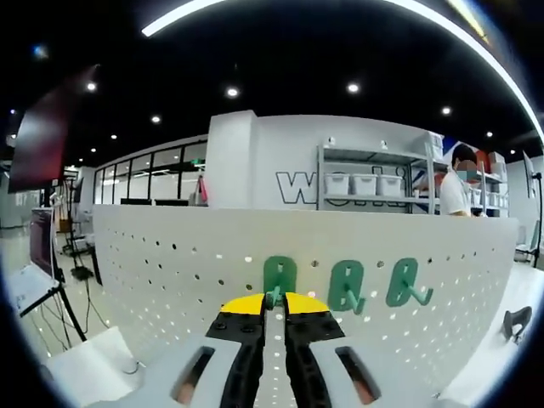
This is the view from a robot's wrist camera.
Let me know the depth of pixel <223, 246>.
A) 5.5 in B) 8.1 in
A
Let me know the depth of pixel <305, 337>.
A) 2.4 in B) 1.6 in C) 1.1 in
A
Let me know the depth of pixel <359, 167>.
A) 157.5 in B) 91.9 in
B
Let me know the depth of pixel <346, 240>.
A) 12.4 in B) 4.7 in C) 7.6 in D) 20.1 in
B
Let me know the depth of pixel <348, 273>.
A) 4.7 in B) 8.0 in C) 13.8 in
A
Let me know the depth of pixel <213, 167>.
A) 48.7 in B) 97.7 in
B
